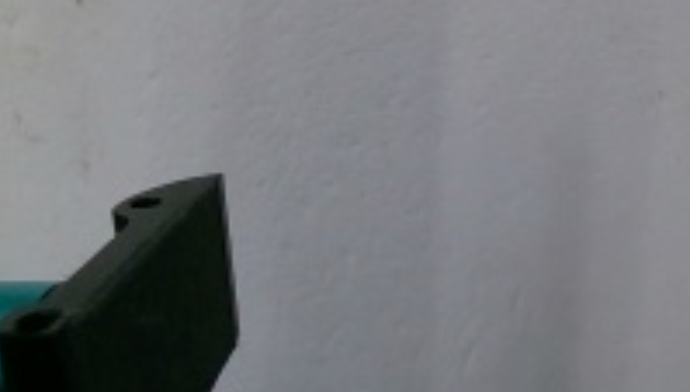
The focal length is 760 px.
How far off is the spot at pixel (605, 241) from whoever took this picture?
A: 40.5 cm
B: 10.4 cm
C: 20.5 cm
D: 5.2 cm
C
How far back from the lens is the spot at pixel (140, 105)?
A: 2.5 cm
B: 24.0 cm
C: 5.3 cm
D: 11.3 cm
B
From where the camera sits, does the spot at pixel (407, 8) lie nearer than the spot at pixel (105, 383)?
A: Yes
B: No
B
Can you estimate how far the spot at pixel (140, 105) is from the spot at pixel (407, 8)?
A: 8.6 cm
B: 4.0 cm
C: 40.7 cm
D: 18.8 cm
A
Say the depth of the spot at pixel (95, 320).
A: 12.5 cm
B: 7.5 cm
B
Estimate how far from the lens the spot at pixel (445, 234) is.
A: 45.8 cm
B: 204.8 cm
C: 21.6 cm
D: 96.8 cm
C
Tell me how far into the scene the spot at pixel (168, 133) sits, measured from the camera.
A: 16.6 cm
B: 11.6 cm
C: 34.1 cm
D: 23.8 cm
D
